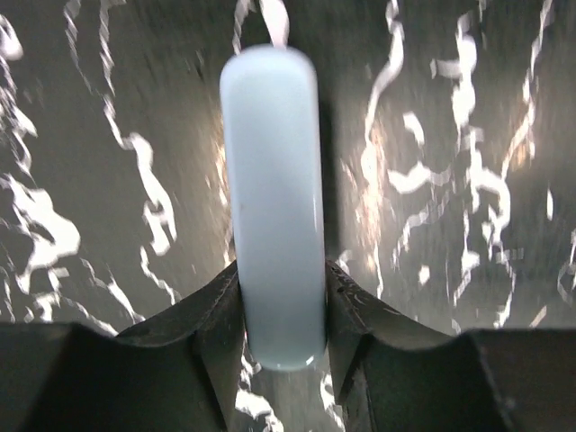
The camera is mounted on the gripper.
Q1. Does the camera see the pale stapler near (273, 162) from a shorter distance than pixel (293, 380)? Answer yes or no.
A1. Yes.

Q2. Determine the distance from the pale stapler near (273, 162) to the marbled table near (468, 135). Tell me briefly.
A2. approx 8.5 centimetres

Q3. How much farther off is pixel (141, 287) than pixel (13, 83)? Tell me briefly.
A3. 3.6 centimetres more distance.

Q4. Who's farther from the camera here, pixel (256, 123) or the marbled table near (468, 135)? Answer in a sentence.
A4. My answer is the marbled table near (468, 135).

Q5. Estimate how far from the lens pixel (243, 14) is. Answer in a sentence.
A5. It's about 12.2 centimetres away.

